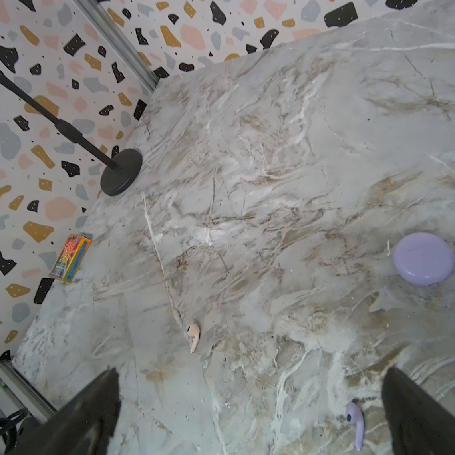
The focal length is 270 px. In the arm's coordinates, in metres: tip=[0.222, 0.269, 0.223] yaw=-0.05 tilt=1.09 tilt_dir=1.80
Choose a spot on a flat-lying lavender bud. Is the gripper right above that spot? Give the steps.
Flat-lying lavender bud: at (354, 424)
Going straight down, the gripper lands at: (352, 397)
Gap right in the picture ~ -0.002 m
Gap up in the picture ~ -0.020 m
Picture right, in the arm's axes = (cos(yaw), sin(yaw)) = (cos(-0.05), sin(-0.05)) = (0.999, -0.050)
Picture up, in the arm's axes = (-sin(yaw), cos(yaw)) = (0.050, 0.999)
Move = gap right * picture right + gap up * picture up = -0.002 * (0.999, -0.050) + (-0.020) * (0.050, 0.999) = (-0.003, -0.020) m
New position = tip + move = (0.222, 0.269) + (-0.003, -0.020) = (0.219, 0.249) m
Distance to move = sqrt((-0.003)**2 + (-0.020)**2) = 0.02022 m
Lined up (within 0.02 m)? 0.02022 >= 0.02, so no
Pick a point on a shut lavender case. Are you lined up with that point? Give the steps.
Shut lavender case: at (422, 259)
Going straight down, the gripper lands at: (352, 397)
Gap right in the picture ~ 0.089 m
Gap up in the picture ~ 0.105 m
Picture right, in the arm's axes = (cos(yaw), sin(yaw)) = (cos(-0.05), sin(-0.05)) = (0.999, -0.050)
Picture up, in the arm's axes = (-sin(yaw), cos(yaw)) = (0.050, 0.999)
Move = gap right * picture right + gap up * picture up = 0.089 * (0.999, -0.050) + 0.105 * (0.050, 0.999) = (0.094, 0.100) m
New position = tip + move = (0.222, 0.269) + (0.094, 0.100) = (0.316, 0.369) m
Distance to move = sqrt(0.094**2 + 0.100**2) = 0.137 m
Lined up (within 0.02 m)? 0.137 >= 0.02, so no
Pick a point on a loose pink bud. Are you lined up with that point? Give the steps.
Loose pink bud: at (193, 336)
Going straight down, the gripper lands at: (352, 397)
Gap right in the picture ~ -0.184 m
Gap up in the picture ~ 0.067 m
Picture right, in the arm's axes = (cos(yaw), sin(yaw)) = (cos(-0.05), sin(-0.05)) = (0.999, -0.050)
Picture up, in the arm's axes = (-sin(yaw), cos(yaw)) = (0.050, 0.999)
Move = gap right * picture right + gap up * picture up = -0.184 * (0.999, -0.050) + 0.067 * (0.050, 0.999) = (-0.180, 0.076) m
New position = tip + move = (0.222, 0.269) + (-0.180, 0.076) = (0.042, 0.345) m
Distance to move = sqrt((-0.180)**2 + 0.076**2) = 0.195 m
Lined up (within 0.02 m)? 0.195 >= 0.02, so no
